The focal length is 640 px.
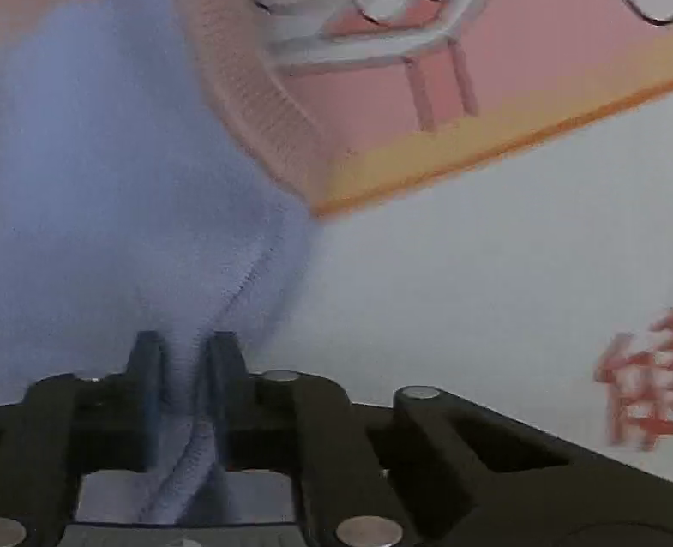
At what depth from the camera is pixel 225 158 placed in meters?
0.17

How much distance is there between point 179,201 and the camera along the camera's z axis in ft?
0.56

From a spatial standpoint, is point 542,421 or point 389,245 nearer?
point 542,421

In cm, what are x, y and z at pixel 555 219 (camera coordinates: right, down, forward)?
(5.2, -1.1, 14.3)

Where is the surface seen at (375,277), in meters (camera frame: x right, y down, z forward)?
(0.010, 0.001, 0.167)

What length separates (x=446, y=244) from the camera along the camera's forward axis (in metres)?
0.16

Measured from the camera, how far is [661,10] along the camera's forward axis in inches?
5.40

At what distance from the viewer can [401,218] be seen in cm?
16.8

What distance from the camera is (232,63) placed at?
6.73 inches

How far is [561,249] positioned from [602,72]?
45 millimetres

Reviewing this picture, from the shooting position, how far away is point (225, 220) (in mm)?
173

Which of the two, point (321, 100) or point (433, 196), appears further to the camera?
point (321, 100)

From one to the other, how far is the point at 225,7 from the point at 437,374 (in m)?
0.12

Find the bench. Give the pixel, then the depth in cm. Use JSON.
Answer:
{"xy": [587, 225], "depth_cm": 13.8}

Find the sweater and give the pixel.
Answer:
(47, 156)

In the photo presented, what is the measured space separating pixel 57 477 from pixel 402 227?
118 millimetres

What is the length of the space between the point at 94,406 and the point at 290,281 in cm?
9.4

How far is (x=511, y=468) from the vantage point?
0.263 feet

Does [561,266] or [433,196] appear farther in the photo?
[433,196]
